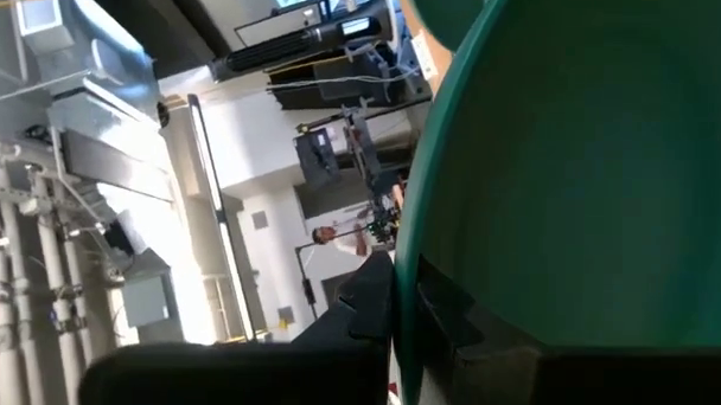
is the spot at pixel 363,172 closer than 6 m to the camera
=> Yes
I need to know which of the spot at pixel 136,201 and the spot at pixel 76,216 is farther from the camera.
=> That would be the spot at pixel 136,201.
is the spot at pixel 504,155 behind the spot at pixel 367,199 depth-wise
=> No
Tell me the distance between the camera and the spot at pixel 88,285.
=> It's about 2.50 m away.
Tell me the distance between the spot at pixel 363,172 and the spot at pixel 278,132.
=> My estimate is 1.54 m.
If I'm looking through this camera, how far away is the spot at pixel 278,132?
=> I'd estimate 4.48 m.
